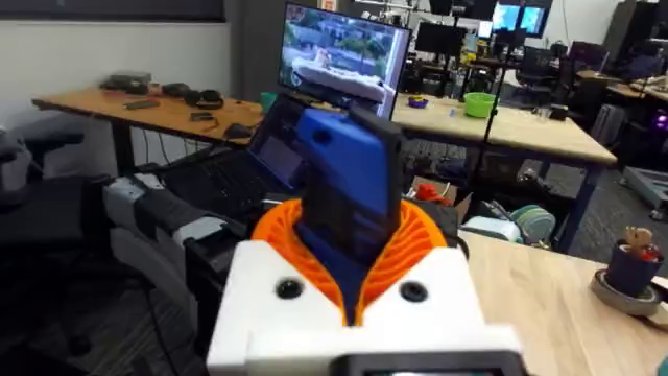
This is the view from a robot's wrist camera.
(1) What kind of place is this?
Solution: It looks like an office or lab workspace with wooden-topped desks.
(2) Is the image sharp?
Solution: No, the foreground is blurry.
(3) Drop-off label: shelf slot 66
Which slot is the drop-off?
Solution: Shelf slot 66
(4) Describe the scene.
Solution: A white and orange gripper holds a blurry blue and dark object in the foreground. Behind it are wooden-topped desks with a monitor, a green bowl and assorted items. More desks, chairs and screens fill the background.
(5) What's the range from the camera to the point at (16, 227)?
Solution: 4.5 feet
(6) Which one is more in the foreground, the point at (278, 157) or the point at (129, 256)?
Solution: The point at (129, 256)
